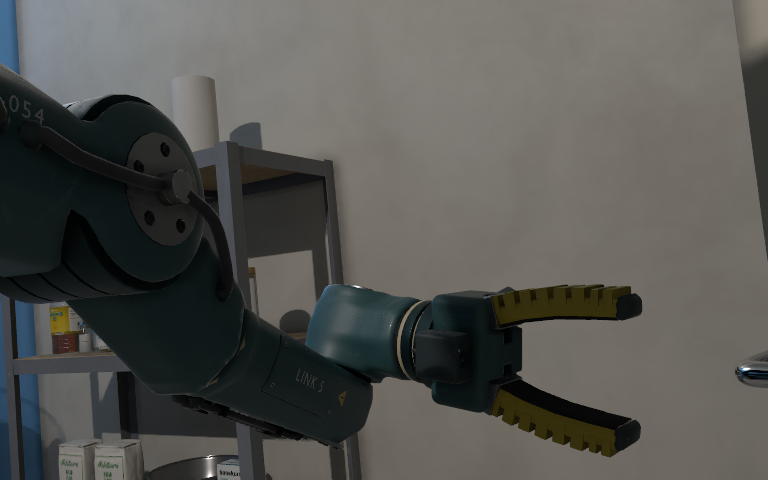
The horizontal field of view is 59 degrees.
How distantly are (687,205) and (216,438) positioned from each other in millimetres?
1459

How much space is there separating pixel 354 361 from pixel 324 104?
140.8 centimetres

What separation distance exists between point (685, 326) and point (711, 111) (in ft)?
1.42

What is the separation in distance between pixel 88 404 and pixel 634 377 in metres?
1.83

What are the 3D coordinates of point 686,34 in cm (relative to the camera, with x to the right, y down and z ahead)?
(61.4, -41.7, 139.1)

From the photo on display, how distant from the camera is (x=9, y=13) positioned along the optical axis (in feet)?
8.52

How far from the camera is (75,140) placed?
0.27 m

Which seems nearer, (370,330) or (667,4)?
(370,330)

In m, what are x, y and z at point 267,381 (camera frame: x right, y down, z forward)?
(-0.070, 0.085, 0.413)

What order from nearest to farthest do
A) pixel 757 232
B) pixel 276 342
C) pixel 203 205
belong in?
pixel 203 205
pixel 276 342
pixel 757 232

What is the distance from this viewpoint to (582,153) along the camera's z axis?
58.93 inches

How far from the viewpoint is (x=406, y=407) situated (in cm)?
171.7

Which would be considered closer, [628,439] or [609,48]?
[628,439]

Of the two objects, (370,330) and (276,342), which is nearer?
(276,342)

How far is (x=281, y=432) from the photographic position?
19.42 inches

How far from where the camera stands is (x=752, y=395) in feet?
4.34

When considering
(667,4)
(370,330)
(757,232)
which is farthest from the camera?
(667,4)

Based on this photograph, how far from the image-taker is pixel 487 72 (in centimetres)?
161.4

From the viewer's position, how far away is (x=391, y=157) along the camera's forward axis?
5.735 feet

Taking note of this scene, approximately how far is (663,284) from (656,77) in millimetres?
428

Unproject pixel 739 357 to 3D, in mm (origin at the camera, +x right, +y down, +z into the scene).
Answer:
(692, 229, 1335)

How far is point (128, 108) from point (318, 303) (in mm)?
296

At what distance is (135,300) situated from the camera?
324 millimetres
